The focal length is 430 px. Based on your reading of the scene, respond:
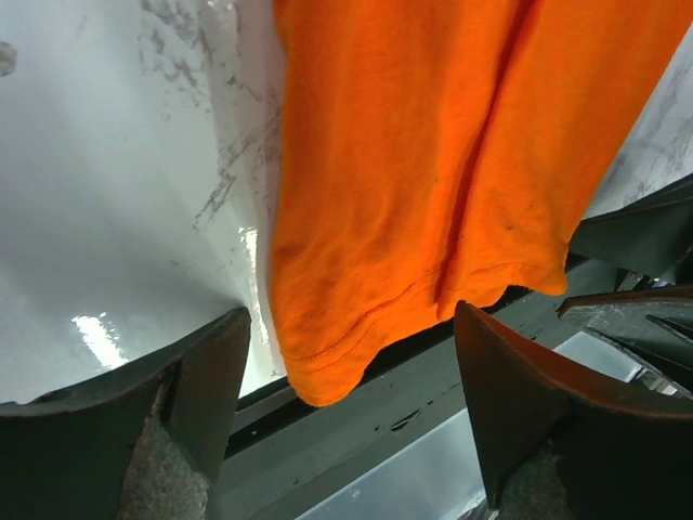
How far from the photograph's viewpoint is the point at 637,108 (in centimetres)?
19.7

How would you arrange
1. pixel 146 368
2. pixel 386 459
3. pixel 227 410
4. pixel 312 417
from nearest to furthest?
pixel 146 368 → pixel 227 410 → pixel 312 417 → pixel 386 459

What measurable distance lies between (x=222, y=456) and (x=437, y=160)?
0.382 feet

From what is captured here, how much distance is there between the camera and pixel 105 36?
0.08 meters

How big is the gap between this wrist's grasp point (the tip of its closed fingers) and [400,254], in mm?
35

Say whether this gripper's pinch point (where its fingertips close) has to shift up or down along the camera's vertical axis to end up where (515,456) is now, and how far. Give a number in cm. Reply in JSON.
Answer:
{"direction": "down", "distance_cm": 2.4}

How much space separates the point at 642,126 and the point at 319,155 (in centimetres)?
21.1

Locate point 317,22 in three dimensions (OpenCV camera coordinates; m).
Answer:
(-0.008, -0.055, 0.097)

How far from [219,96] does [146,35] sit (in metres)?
0.02

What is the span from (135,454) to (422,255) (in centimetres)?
13.0

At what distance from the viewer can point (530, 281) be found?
23.1 centimetres

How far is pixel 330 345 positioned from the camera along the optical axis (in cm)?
16.9

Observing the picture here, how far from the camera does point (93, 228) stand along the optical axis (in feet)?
0.34

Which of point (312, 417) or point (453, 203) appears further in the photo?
point (312, 417)

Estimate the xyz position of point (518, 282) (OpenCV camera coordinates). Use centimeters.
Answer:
(8.9, 1.1, 22.7)

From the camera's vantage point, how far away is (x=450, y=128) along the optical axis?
0.14 metres

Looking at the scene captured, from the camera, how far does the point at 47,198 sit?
0.311 feet

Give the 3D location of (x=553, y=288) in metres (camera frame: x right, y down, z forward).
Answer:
(0.115, 0.015, 0.242)

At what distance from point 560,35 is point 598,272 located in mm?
245

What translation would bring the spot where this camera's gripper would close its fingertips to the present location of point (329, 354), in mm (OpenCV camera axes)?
(-8, 19, 21)

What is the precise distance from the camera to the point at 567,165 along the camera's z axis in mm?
196

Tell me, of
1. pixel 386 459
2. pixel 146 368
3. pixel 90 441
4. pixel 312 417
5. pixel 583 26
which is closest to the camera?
pixel 90 441

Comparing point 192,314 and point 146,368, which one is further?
point 192,314

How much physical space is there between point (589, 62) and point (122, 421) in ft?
0.62

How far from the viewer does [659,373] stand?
198 millimetres

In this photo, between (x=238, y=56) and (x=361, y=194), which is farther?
(x=361, y=194)

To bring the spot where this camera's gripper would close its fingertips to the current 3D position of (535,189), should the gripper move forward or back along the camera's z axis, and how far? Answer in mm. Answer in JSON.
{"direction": "forward", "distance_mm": 32}
